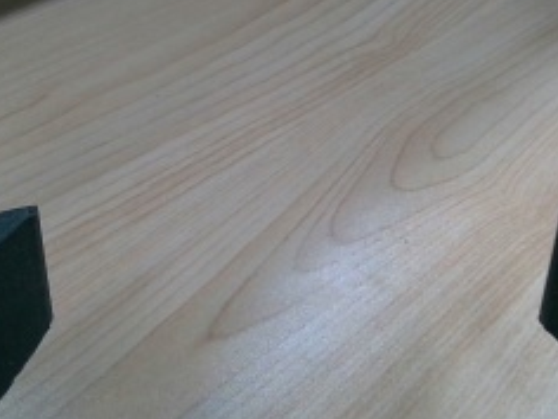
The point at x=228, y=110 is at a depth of 14 cm.
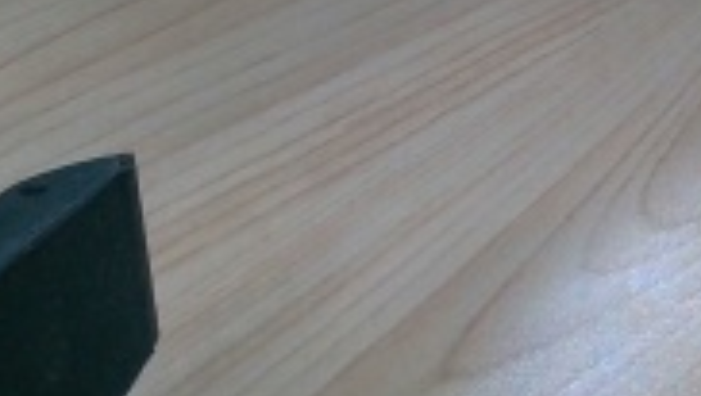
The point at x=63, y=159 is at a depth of 13 cm.
